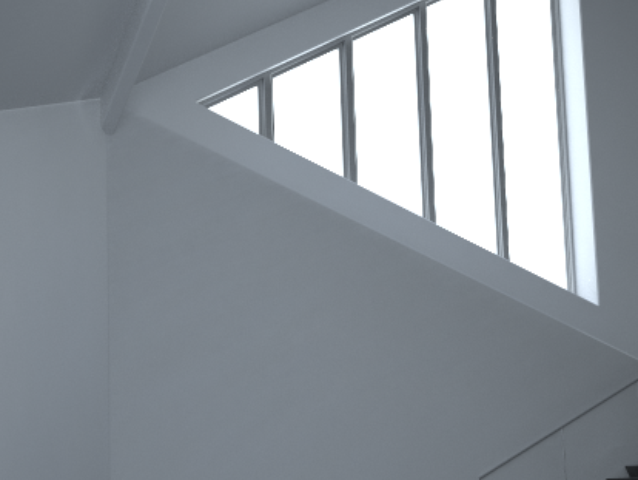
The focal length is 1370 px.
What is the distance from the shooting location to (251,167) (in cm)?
1760

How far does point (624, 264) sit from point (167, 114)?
752cm

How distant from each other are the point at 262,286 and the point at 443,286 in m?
2.76

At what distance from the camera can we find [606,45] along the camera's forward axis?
20.9 metres

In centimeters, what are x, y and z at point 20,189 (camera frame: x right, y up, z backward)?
(-316, 54, -1471)

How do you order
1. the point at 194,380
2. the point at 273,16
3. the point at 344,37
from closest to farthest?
the point at 194,380 < the point at 273,16 < the point at 344,37

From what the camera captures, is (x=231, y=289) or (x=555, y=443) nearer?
(x=231, y=289)

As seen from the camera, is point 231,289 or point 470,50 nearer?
point 231,289

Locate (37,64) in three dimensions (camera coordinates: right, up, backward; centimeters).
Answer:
(-295, 185, -1460)

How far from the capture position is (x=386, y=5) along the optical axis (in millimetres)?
19029

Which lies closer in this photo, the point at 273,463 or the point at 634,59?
the point at 273,463

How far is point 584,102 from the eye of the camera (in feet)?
67.5

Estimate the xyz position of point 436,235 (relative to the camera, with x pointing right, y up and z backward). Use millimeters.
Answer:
(1632, 63, -18820)

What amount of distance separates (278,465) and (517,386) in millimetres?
3919

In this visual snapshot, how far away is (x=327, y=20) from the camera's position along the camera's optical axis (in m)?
18.5

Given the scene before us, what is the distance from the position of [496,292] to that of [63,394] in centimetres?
671

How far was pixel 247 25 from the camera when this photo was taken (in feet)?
58.0

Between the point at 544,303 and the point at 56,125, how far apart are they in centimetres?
768

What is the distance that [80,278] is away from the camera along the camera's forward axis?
15778 millimetres

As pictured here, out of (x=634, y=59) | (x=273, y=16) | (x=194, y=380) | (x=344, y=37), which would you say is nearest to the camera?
(x=194, y=380)

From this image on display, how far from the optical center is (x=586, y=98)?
67.5 feet

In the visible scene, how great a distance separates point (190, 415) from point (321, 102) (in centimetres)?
493

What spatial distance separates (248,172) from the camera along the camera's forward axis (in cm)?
1757
